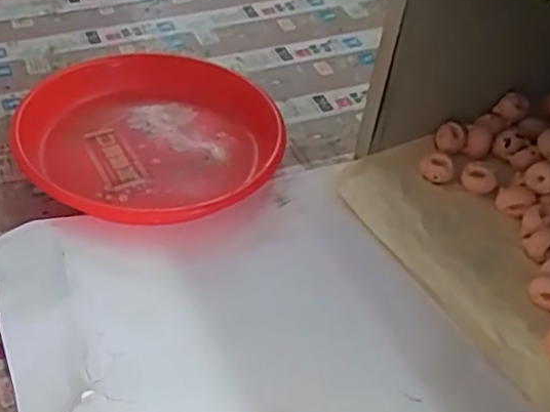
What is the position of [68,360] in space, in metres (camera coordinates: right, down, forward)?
(-0.139, 0.104, 0.408)

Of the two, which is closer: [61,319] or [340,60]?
[61,319]

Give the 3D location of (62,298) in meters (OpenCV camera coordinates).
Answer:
(-0.156, 0.068, 0.447)

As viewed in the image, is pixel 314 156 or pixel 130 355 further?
pixel 314 156

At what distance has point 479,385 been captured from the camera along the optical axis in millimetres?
445

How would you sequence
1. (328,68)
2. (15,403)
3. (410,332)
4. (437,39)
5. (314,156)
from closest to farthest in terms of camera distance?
(15,403) → (410,332) → (437,39) → (314,156) → (328,68)

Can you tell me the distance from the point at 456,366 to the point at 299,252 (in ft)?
0.472

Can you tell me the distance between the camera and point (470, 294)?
0.495 m

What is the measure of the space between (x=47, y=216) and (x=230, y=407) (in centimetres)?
22.8

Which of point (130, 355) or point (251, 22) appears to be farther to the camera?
point (251, 22)

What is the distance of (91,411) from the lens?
388 mm

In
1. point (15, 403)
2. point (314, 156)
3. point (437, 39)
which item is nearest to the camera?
point (15, 403)

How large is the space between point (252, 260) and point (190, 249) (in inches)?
2.00

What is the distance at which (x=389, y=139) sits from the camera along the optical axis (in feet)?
1.915

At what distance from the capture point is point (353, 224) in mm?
542

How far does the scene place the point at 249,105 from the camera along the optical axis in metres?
0.635

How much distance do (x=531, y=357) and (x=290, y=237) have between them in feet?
0.647

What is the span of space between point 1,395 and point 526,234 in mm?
419

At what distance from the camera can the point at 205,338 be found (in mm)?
435

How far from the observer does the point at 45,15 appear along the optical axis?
0.779m

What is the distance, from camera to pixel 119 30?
0.750 m

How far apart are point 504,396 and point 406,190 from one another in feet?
0.637

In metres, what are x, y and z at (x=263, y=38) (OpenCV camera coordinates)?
(-0.017, -0.187, 0.760)
